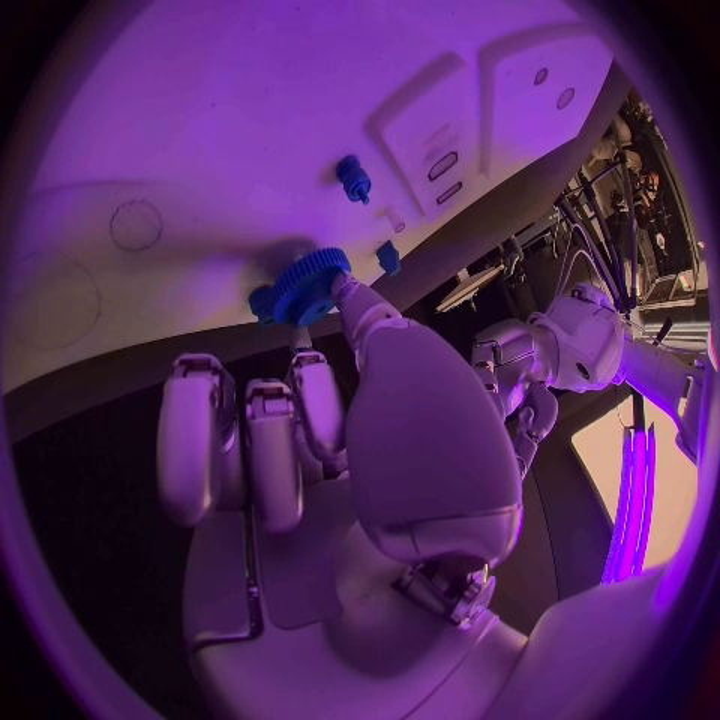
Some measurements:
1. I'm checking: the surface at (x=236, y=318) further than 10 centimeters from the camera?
yes
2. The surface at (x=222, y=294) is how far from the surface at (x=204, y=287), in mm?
approximately 17 millimeters
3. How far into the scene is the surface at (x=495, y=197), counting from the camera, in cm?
approximately 18.4 centimeters
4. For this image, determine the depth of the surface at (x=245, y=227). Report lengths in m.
approximately 0.086 meters
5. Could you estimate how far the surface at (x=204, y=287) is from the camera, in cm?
approximately 10.1 centimeters
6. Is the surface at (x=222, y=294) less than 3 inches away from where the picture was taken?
no
